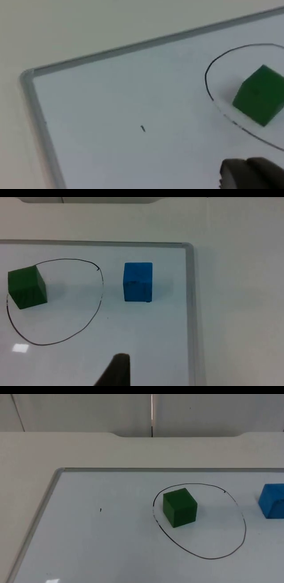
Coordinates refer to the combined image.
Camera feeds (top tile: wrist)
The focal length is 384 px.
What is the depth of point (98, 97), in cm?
54.0
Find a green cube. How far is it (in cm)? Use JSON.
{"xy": [262, 95], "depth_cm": 48.9}
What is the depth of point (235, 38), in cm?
61.5
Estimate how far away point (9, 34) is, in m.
0.624
